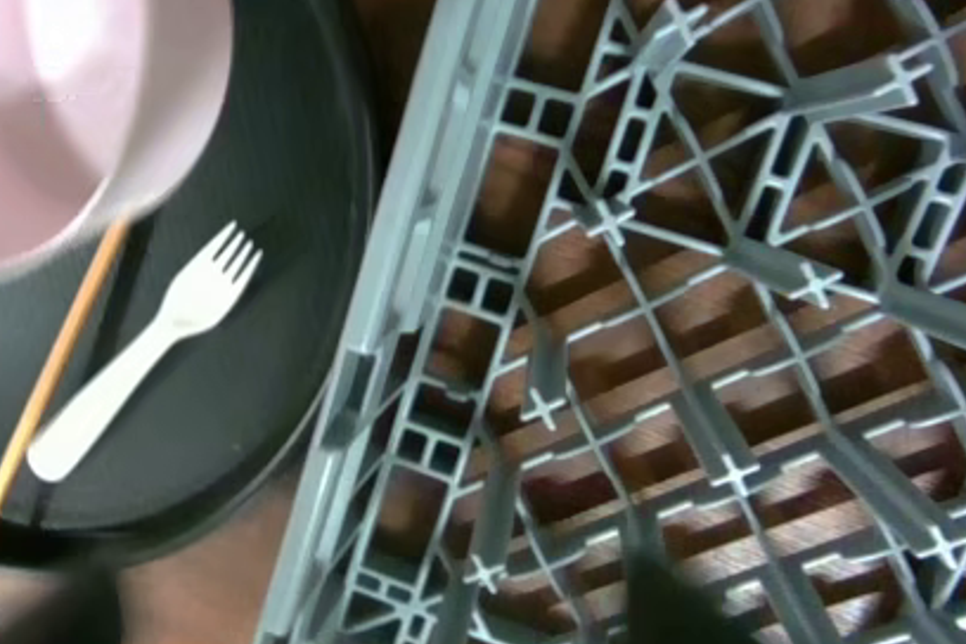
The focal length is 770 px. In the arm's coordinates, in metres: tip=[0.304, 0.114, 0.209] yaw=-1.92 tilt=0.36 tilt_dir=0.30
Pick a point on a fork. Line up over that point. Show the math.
Fork: pixel (209, 285)
Spot straight below the gripper: (496, 319)
Gap right in the picture ~ -0.121 m
Gap up in the picture ~ 0.007 m
Picture right, in the arm's axes = (cos(yaw), sin(yaw)) = (cos(-1.92), sin(-1.92)) = (-0.342, -0.940)
Picture up, in the arm's axes = (-sin(yaw), cos(yaw)) = (0.940, -0.342)
Move = gap right * picture right + gap up * picture up = -0.121 * (-0.342, -0.940) + 0.007 * (0.940, -0.342) = (0.048, 0.111) m
Target = tip + move = (0.304, 0.114) + (0.048, 0.111) = (0.352, 0.225) m
Length of the move = sqrt(0.048**2 + 0.111**2) = 0.121 m
Lined up before the move (within 0.02 m)? 0.121 >= 0.02, so no
